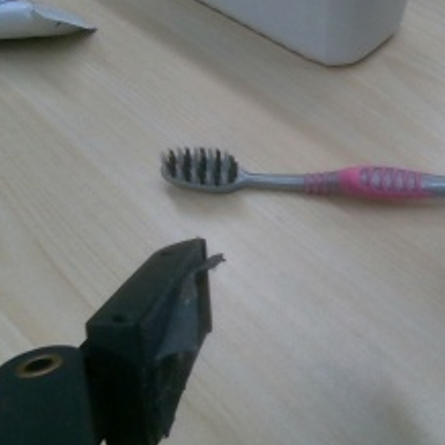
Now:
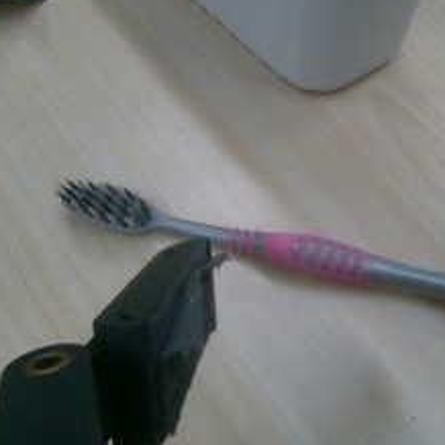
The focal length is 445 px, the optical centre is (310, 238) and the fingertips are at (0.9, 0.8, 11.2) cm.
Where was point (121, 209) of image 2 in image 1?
[215, 167]
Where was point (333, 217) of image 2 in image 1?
[384, 157]
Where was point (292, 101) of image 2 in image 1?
[323, 76]
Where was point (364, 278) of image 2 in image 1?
[424, 193]
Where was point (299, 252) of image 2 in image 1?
[367, 180]
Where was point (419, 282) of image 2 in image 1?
out of view
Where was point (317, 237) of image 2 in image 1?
[379, 167]
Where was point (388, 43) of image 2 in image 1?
[391, 21]
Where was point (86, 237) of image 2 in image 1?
[184, 201]
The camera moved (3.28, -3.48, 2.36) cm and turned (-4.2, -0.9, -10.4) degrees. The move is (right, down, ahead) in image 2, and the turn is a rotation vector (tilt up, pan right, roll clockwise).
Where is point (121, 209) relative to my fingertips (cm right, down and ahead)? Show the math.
In image 1: (215, 167)
Lens distortion: small
Corrected for the turn = (215, 167) rotated by (4.2, 0.9, 10.4) degrees = (238, 118)
Disparity in x = 238 - 121 = 117 px
Pixels from centre = 238 - 310 = -72 px
Depth = (focal length * move right - pixels from centre * move ahead) / disparity = (445 * 3.28 - (-72) * 2.36) / 117 = (1459.6 - (-169.92)) / 117 = 1629.52 / 117 = 13.9 cm
Right of the camera = (x - centre x) * depth / focal length = (121 - 310) * 13.9 / 445 = -5.9 cm
Down from the camera = (y - centre y) * depth / focal length = (209 - 238) * 13.9 / 445 = -0.9 cm
Offset = (right, down, depth) - fingertips = (-5.9, -0.9, 13.9) - (0.9, 0.8, 11.2) = (-6.8, -1.7, 2.7) cm
Would closing now pinch that exact spot? no
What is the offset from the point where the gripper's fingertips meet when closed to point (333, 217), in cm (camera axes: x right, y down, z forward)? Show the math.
In image 1: (384, 157)
Lens distortion: small
Corrected for the turn = (384, 157) rotated by (4.2, 0.9, 10.4) degrees = (409, 138)
Disparity in y = 138 - 217 = -79 px
Pixels from centre = 138 - 238 = -100 px
Depth = (focal length * move down - pixels from centre * move ahead) / disparity = (445 * (-3.48) - (-100) * 2.36) / (-79) = (-1548.6 - (-236)) / (-79) = -1312.6 / (-79) = 16.6 cm
Right of the camera = (x - centre x) * depth / focal length = (333 - 310) * 16.6 / 445 = 0.9 cm
Down from the camera = (y - centre y) * depth / focal length = (217 - 238) * 16.6 / 445 = -0.8 cm
Offset = (right, down, depth) - fingertips = (0.9, -0.8, 16.6) - (0.9, 0.8, 11.2) = (0.0, -1.6, 5.4) cm
Would closing now pinch that exact spot? no
